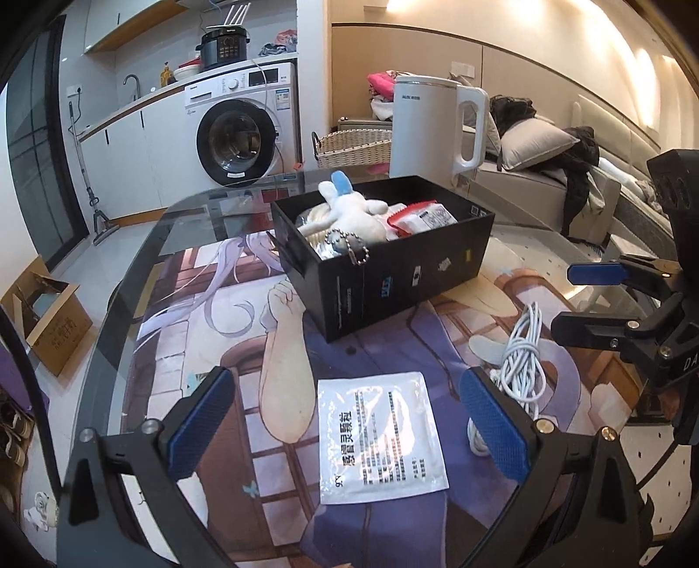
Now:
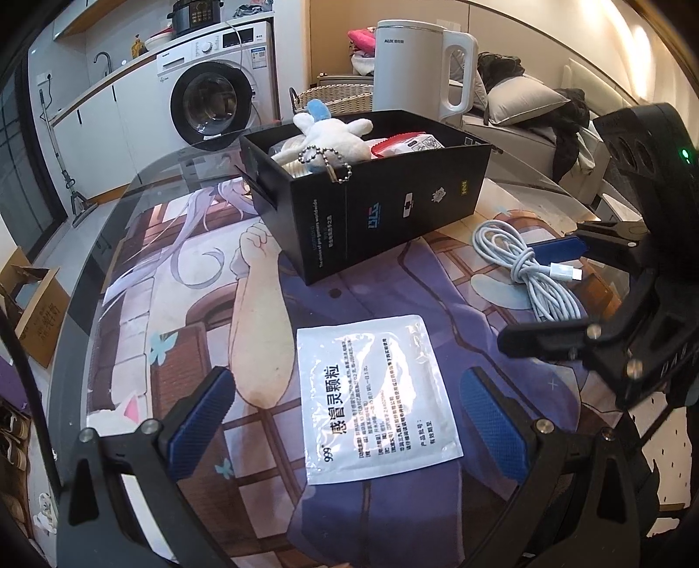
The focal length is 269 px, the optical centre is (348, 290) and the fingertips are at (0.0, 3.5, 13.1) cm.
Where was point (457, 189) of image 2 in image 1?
[461, 258]
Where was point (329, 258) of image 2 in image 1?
[347, 321]
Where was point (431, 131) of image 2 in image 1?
[442, 199]
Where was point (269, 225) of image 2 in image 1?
[294, 284]
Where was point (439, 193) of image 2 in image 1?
[444, 263]
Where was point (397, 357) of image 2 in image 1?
[400, 407]
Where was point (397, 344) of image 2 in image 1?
[400, 396]
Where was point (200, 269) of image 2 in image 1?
[232, 320]
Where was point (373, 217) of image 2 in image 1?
[386, 288]
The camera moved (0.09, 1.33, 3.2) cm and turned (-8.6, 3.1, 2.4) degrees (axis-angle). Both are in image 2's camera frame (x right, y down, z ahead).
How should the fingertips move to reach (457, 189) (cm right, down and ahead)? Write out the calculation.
Match in image 1: (461, 258)
Lens distortion: too large to triangulate
Depth ≈ 19.3 cm
Right of the camera ≈ 8.8 cm
Down from the camera ≈ -8.1 cm
From the fingertips = (right, down, depth) - fingertips = (8.8, -8.1, 19.3) - (0.0, 3.5, 13.1) = (8.8, -11.6, 6.2) cm
If I closed now, would that point be between the fingertips? no
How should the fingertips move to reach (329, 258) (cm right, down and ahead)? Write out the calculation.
Match in image 1: (347, 321)
Lens distortion: small
Corrected for the turn = (347, 321) rotated by (8.6, -3.1, -2.4) degrees = (333, 281)
Parallax in y = 281 - 258 = 23 px
Pixels from centre = 281 - 290 = -9 px
Depth = (focal length * move down - pixels from centre * move ahead) / parallax = (269 * 1.33 - (-9) * 3.2) / 23 = (357.77 - (-28.8)) / 23 = 386.57 / 23 = 16.8 cm
Right of the camera = (x - centre x) * depth / focal length = (329 - 348) * 16.8 / 269 = -1.2 cm
Down from the camera = (y - centre y) * depth / focal length = (258 - 290) * 16.8 / 269 = -2.0 cm
From the fingertips = (right, down, depth) - fingertips = (-1.2, -2.0, 16.8) - (0.0, 3.5, 13.1) = (-1.2, -5.5, 3.7) cm
If I closed now, would that point be between the fingertips? no
